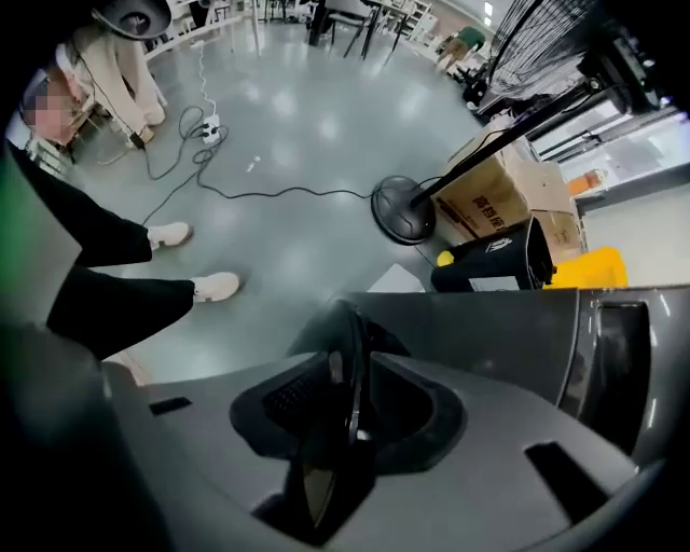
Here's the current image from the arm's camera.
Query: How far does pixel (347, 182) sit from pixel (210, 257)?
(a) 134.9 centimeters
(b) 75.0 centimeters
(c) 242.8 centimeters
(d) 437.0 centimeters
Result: b
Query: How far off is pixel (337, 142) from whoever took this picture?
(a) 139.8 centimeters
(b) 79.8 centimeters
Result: b
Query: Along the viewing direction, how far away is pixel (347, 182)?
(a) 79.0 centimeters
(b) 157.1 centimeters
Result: a
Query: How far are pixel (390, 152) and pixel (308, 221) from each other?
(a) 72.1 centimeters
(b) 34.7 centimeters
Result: a
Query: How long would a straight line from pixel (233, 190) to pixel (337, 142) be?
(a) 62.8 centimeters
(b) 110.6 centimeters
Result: a
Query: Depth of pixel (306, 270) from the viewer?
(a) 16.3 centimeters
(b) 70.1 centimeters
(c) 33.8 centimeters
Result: b
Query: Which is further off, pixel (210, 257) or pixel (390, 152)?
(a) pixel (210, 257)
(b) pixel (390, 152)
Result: b
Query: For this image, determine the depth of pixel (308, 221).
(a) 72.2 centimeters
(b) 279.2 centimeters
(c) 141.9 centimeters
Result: a
